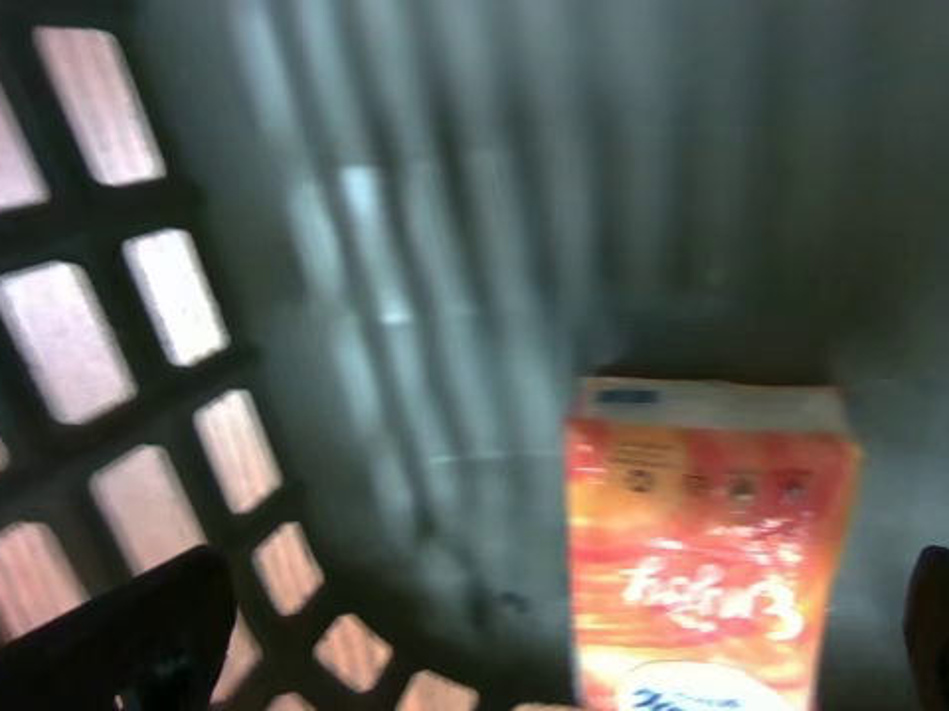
Is the tool tip left of the orange packet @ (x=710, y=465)? Return a boolean.
Answer: true
Along the line the hand is pointing, how far ahead of the fingertips does the orange packet lie? Give it in m. Digits only.
Answer: 0.020
Vertical offset of the orange packet w.r.t. gripper axis, tool frame. Give it in m. Digits only. Positive means down.
Answer: -0.007
